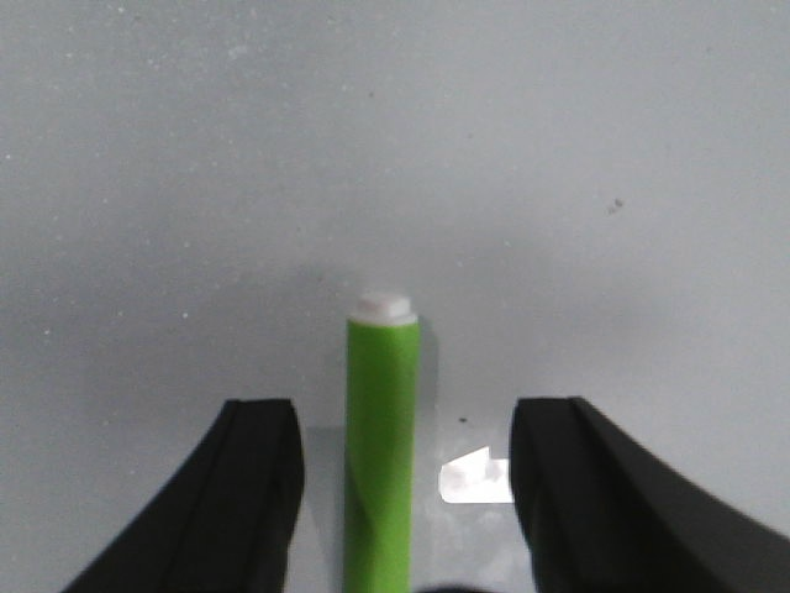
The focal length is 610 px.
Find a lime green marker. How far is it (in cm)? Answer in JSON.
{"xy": [383, 324], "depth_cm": 13.6}
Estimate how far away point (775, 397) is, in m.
0.15
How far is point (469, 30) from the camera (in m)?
0.14
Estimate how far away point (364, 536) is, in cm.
14.1
